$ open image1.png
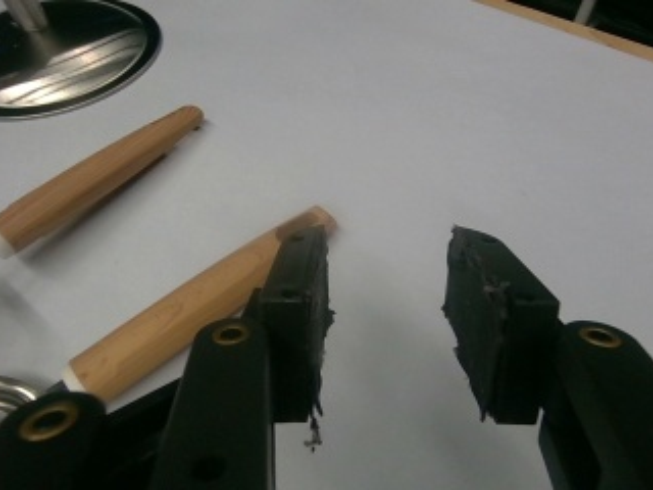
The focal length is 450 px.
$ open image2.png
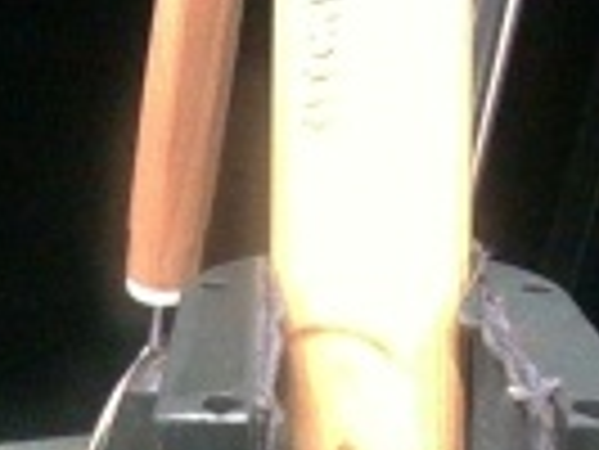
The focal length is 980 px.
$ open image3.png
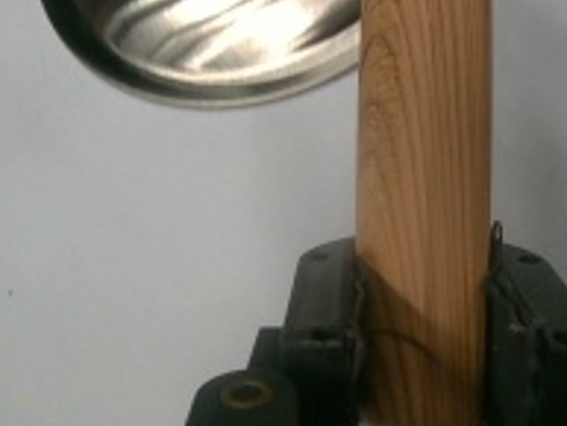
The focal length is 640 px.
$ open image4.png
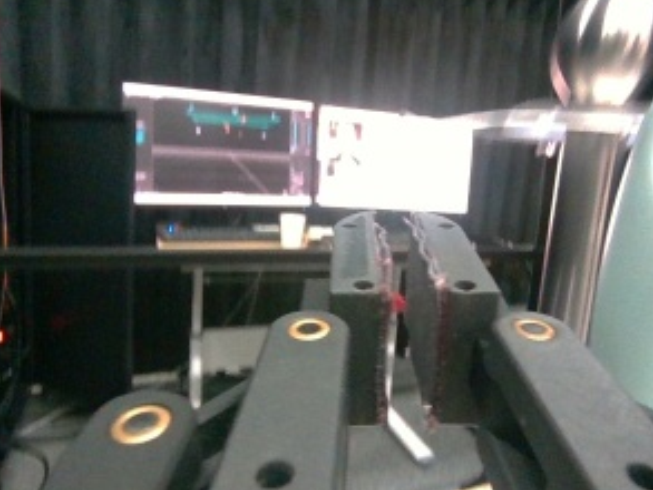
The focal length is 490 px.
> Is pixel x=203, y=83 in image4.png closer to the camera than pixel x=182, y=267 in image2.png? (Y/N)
N
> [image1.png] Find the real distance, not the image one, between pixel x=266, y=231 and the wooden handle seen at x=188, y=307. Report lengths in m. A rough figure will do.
0.06
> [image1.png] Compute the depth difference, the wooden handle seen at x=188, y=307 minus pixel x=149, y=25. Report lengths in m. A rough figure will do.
-0.15
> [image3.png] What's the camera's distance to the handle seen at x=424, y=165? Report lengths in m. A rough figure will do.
0.09
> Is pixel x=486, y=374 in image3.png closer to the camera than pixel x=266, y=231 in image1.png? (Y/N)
Y
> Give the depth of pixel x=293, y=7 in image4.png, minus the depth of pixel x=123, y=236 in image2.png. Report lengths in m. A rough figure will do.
0.61
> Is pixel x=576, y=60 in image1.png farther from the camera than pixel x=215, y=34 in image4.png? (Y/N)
N
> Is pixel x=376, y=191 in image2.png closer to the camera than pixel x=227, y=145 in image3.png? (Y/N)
Y
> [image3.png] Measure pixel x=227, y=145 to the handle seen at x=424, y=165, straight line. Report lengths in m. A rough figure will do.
0.10
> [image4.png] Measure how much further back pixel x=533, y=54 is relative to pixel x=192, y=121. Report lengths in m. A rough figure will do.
0.84
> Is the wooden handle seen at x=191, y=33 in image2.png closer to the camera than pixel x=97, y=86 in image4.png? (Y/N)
Y
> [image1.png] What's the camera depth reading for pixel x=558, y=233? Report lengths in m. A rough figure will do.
0.21
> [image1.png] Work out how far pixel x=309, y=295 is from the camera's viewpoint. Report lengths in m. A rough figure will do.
0.08
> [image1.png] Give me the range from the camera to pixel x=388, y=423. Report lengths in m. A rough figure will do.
0.16
